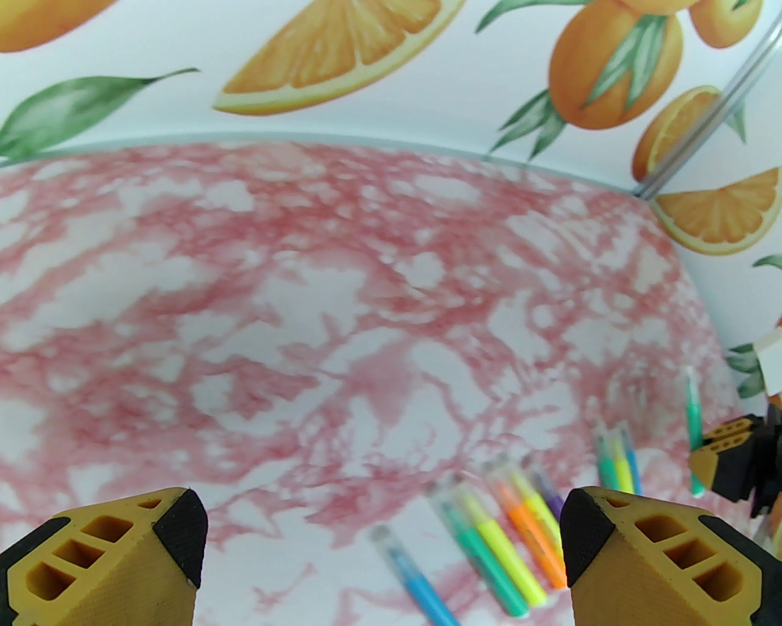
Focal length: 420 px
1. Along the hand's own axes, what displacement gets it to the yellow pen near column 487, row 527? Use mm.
The hand-frame displacement from the fingertips to the yellow pen near column 487, row 527 is 87 millimetres right, 174 millimetres down and 101 millimetres forward.
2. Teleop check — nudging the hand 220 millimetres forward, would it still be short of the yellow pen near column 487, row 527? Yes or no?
no
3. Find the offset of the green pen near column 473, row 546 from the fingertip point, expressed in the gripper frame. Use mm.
75 millimetres right, 179 millimetres down and 87 millimetres forward to reach the green pen near column 473, row 546.
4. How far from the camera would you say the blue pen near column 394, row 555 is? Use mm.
Estimated at 246 millimetres.
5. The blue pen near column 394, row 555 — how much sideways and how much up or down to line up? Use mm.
Adjust 18 millimetres right and 175 millimetres down.
